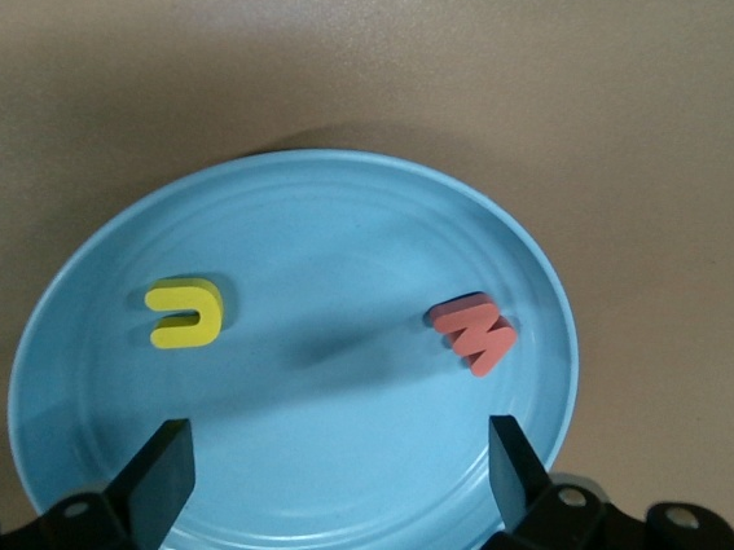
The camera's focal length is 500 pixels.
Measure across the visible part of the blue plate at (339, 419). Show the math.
Physical size ~ 18.5 cm
Edge pixels: (20, 347), (577, 351)
Size in the image = sqrt((577 - 20)**2 + (351 - 347)**2) = 557 px
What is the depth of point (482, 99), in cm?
17.6
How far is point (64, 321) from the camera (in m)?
0.155
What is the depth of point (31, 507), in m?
0.197
